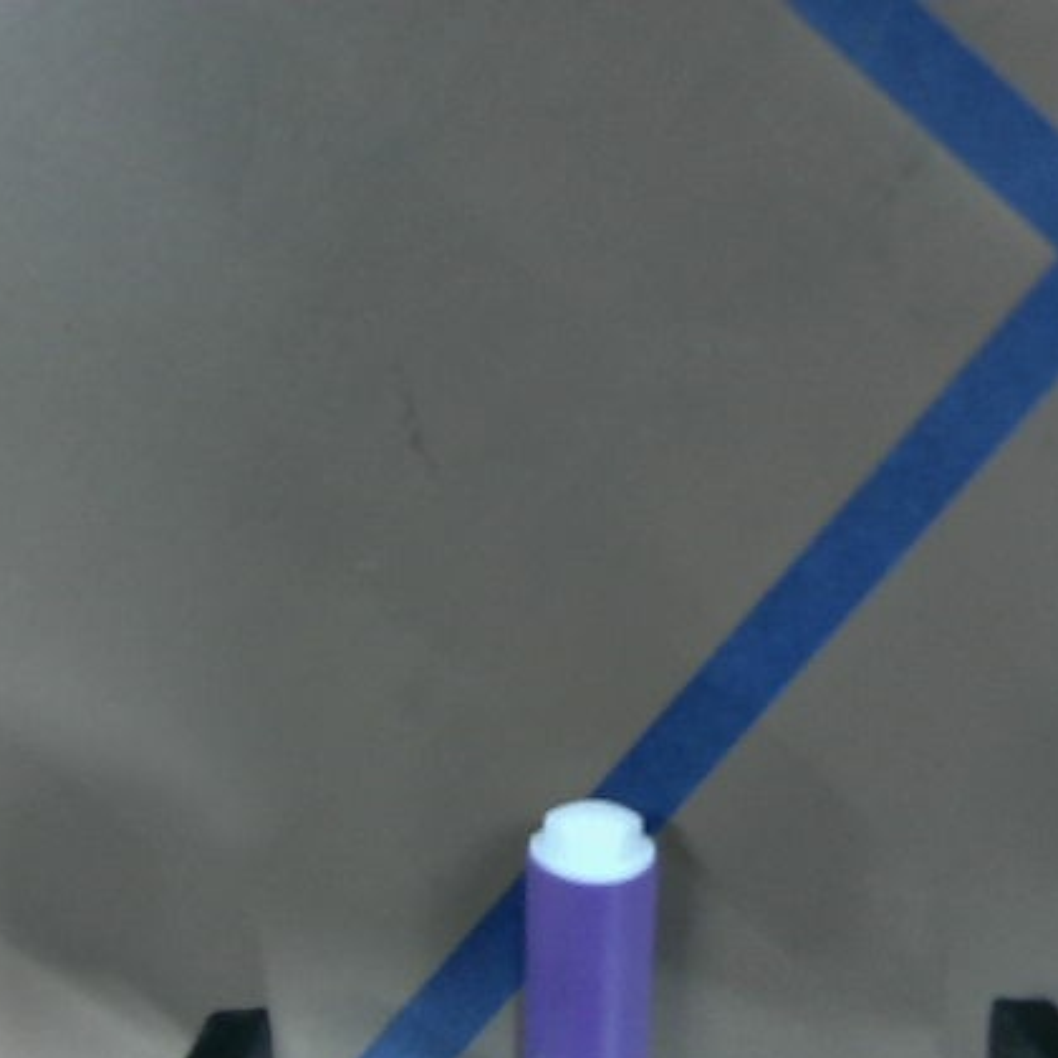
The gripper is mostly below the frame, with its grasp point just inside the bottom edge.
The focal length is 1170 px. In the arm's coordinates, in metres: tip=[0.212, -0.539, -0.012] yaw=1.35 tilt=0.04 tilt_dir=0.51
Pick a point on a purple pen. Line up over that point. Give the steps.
Purple pen: pixel (594, 1013)
Spot straight below the gripper: (622, 1030)
Gap right in the image ≈ -0.005 m
Gap up in the image ≈ 0.011 m
Image right, in the arm's axes = (cos(yaw), sin(yaw)) = (cos(1.35), sin(1.35)) = (0.219, 0.976)
Image up, in the arm's axes = (-sin(yaw), cos(yaw)) = (-0.976, 0.219)
Move = gap right × image right + gap up × image up = -0.005 × (0.219, 0.976) + 0.011 × (-0.976, 0.219) = (-0.012, -0.002) m
New position = tip + move = (0.212, -0.539) + (-0.012, -0.002) = (0.200, -0.541) m
Distance to move = √((-0.012)² + (-0.002)²) = 0.012 m
Already lined up (within 0.02 m)? 0.012 < 0.02, so yes
